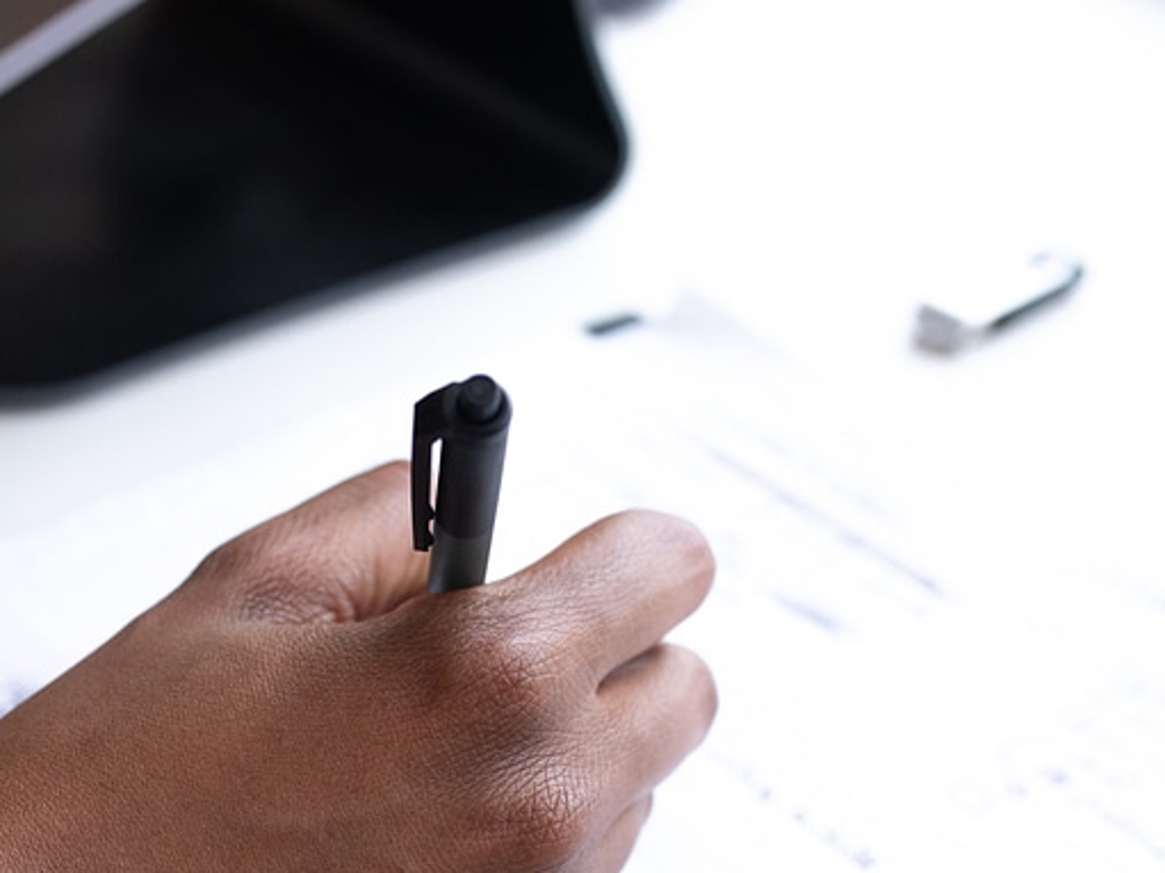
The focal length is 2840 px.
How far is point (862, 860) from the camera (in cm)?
49.2
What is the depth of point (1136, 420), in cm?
61.1
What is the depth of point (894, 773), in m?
0.509
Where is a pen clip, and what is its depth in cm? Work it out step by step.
Position in the image: (422, 461)
Edges: (416, 545), (436, 388)
Size in the image = sqrt((436 - 416)^2 + (545 - 388)^2) = 158 px
Real size: about 2.3 cm
Distance = focal length * real size / size in the image = 2840 * 2.3 / 158 = 41.3 cm
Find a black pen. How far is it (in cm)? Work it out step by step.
Position in the image: (459, 477)
Edges: (450, 589), (466, 379)
Size in the image = sqrt((466 - 450)^2 + (589 - 379)^2) = 211 px
Real size: about 3.1 cm
Distance = focal length * real size / size in the image = 2840 * 3.1 / 211 = 41.7 cm
